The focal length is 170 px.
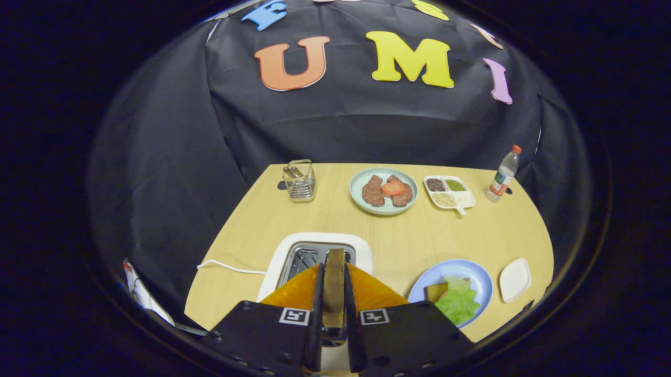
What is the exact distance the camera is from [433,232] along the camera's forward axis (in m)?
0.359

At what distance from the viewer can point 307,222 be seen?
417mm

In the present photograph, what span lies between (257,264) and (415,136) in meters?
0.767

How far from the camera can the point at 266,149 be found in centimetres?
73.2

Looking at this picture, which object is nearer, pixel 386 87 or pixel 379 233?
pixel 379 233

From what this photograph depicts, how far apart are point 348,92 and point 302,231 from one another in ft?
1.931

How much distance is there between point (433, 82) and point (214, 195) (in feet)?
3.680

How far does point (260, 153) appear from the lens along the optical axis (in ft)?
2.462

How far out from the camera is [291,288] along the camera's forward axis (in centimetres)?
9.4

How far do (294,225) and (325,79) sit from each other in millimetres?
611

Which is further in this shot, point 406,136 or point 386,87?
point 406,136

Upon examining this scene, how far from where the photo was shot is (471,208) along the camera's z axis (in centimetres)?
40.2

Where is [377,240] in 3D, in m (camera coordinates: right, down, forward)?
(0.083, 0.121, 0.359)

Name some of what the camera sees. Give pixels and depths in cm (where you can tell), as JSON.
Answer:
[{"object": "blue plate", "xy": [461, 268], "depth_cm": 24.8}, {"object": "toaster", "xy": [320, 252]}, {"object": "leafy greens", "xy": [457, 301]}, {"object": "bread slice", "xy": [334, 285]}]

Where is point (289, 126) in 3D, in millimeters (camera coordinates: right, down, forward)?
(-220, -329, 651)

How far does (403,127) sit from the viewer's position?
2.051ft

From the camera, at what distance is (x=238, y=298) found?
227 millimetres

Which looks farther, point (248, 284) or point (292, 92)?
point (292, 92)
